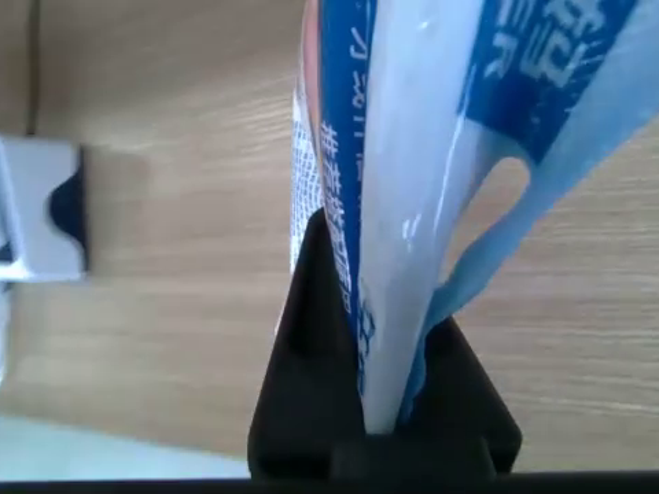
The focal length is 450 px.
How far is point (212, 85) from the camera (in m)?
0.32
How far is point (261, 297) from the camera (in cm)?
31.0
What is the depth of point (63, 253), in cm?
35.5
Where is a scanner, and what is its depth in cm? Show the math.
Location: (3, 207)
Edge pixels: (2, 135), (9, 281)
Span in the image = sqrt((9 - 2)^2 + (281 - 135)^2) = 146 px
True span: about 10.6 cm
Depth = focal length * true span / span in the image = 450 * 10.6 / 146 = 32.7 cm
